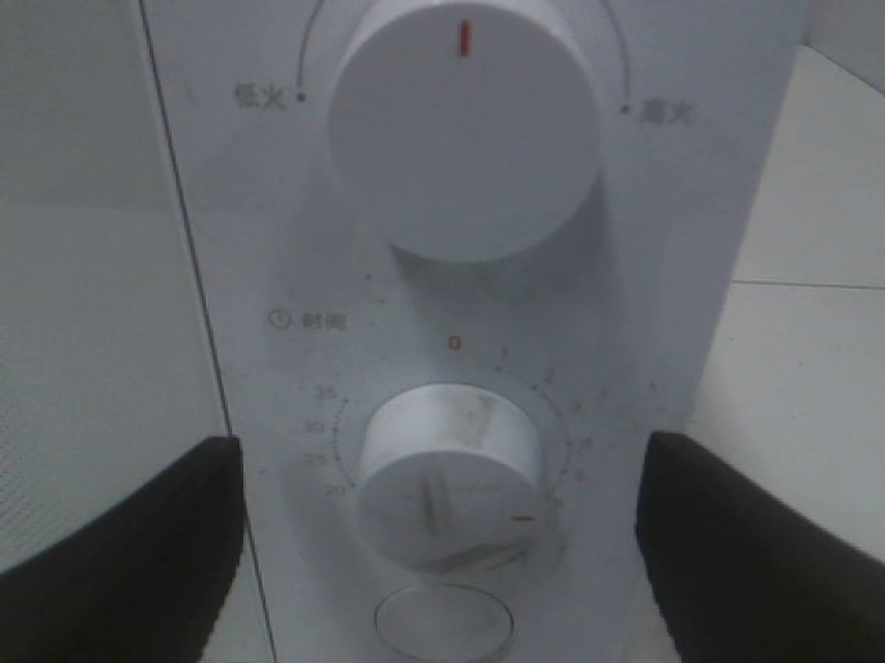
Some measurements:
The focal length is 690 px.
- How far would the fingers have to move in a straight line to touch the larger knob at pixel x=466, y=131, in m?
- Around 0.062 meters
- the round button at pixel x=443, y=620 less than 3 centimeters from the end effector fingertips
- No
